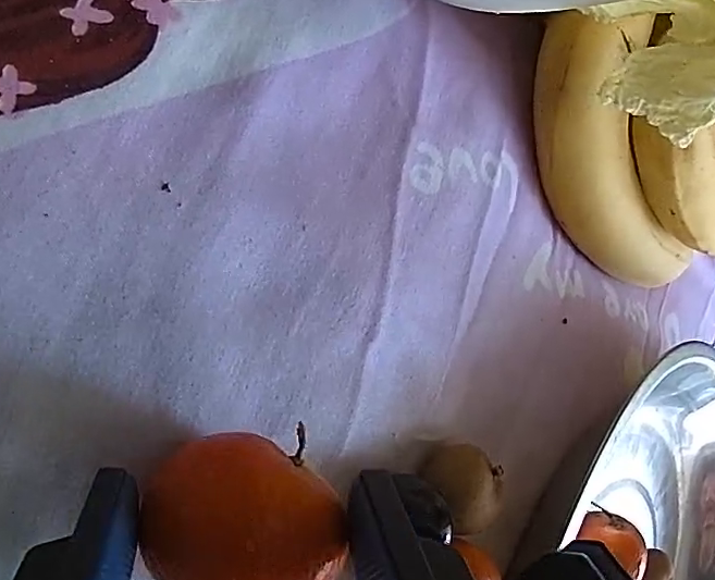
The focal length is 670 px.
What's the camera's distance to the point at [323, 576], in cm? About 11.6 cm.
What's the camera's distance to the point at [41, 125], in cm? About 11.6 cm.
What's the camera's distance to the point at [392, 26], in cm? About 18.5 cm.
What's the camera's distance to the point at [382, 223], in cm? About 17.6 cm.
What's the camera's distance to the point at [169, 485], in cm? About 11.4 cm.
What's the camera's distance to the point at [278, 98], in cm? About 15.5 cm.
